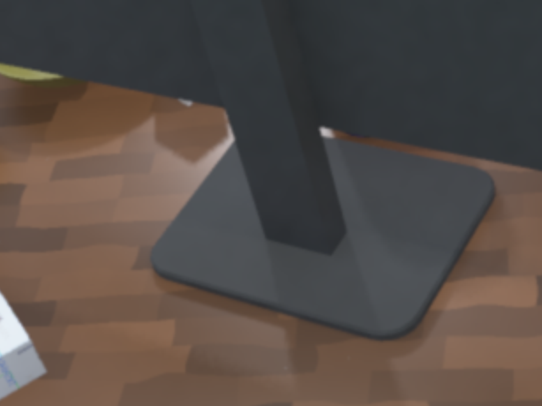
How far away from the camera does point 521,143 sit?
868 millimetres

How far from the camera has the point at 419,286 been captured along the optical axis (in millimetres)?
965

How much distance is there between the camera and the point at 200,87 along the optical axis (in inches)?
38.84

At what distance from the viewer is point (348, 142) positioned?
108.8 cm

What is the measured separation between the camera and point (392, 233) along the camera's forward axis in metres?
1.007

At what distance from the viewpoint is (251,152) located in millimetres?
965

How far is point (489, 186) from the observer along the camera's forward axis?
102.1 centimetres

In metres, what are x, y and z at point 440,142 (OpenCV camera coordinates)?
(0.107, -0.039, 0.903)

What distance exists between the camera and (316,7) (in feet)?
2.860

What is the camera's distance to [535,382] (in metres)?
0.901
